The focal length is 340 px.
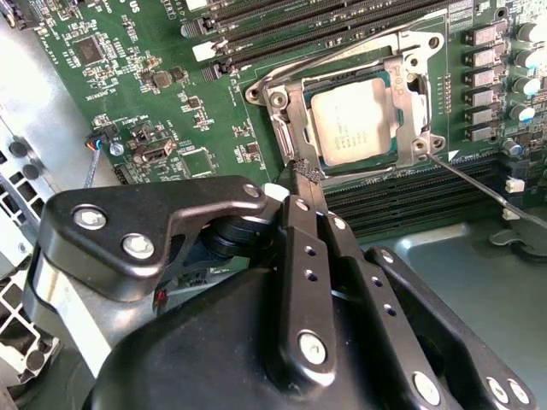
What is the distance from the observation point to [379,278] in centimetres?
9.6

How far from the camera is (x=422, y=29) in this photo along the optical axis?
16.4 centimetres

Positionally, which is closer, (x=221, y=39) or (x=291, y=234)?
(x=291, y=234)

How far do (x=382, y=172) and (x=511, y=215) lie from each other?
8.0 centimetres

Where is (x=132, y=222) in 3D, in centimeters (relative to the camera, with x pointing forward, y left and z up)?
(7.7, 3.2, -0.4)

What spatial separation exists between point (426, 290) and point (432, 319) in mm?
11

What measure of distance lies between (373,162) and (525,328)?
114mm

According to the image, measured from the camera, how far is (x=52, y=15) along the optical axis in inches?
6.39

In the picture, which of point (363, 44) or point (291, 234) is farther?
point (363, 44)

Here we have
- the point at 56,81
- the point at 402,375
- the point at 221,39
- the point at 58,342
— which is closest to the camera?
the point at 402,375

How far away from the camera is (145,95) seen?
0.182 m

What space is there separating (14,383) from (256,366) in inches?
7.64

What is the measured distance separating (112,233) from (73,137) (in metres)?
0.174

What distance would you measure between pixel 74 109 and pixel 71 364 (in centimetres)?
16.2

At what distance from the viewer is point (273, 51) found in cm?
16.8

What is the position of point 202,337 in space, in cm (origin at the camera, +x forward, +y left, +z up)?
(6.3, 1.3, -2.5)

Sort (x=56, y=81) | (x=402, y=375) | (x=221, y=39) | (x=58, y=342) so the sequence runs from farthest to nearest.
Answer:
1. (x=58, y=342)
2. (x=56, y=81)
3. (x=221, y=39)
4. (x=402, y=375)

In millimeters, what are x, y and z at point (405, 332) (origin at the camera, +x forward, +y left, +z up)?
(79, -31, -30)

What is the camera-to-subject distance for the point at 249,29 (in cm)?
16.1

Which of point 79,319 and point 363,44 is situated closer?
point 79,319

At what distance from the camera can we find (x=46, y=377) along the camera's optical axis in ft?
0.699

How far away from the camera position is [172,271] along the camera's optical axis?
97 mm

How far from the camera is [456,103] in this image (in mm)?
184
